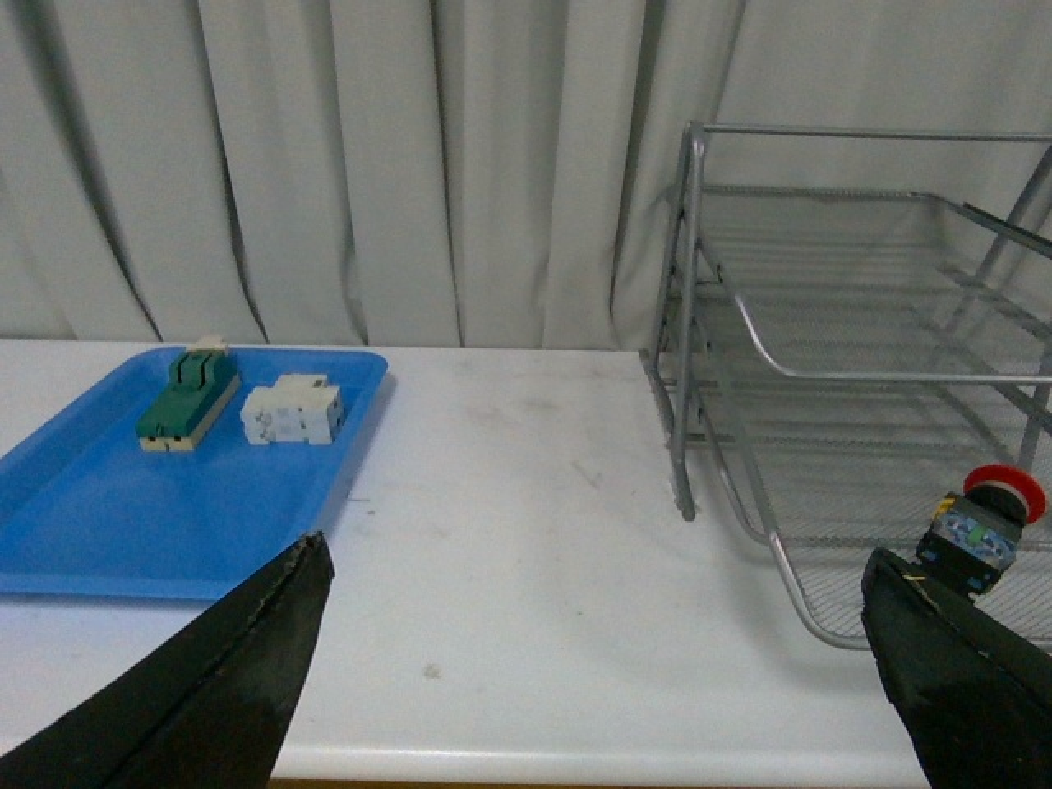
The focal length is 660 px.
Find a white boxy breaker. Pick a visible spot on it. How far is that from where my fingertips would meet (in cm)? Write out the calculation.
Where the fingertips would meet: at (582, 542), depth ≈ 10.2 cm
White boxy breaker: at (293, 413), depth ≈ 56.8 cm
Ahead = object depth − fingertip depth = 56.8 − 10.2 = 46.6 cm
Right of the fingertips ≈ -21.0 cm
Down from the fingertips ≈ -1.3 cm
Straight-line distance = √(ahead² + right² + down²) = √(46.6² + (-21.0)² + (-1.3)²) = 51.1 cm
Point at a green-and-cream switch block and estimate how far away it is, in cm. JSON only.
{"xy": [186, 406], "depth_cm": 57.8}
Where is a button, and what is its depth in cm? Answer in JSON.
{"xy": [982, 536], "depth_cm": 31.2}
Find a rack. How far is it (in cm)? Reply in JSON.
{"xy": [896, 461], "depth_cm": 57.0}
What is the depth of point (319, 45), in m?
0.571
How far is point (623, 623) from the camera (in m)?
0.418
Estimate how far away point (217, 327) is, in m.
0.742
